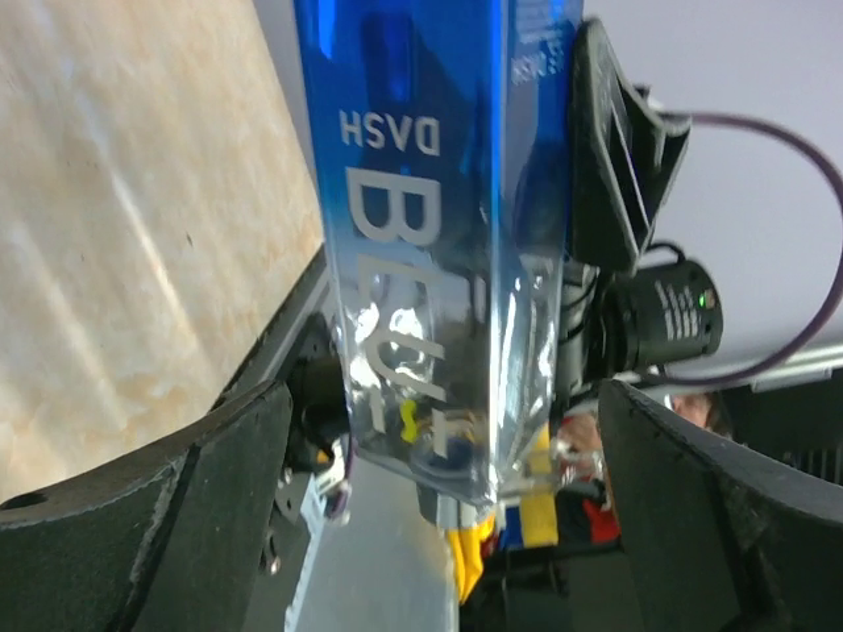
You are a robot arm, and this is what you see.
<question>Estimate the straight-line distance from the gripper tips to the bottle @ (437, 78).
A. 6 inches
B. 3 inches</question>
<answer>B.</answer>
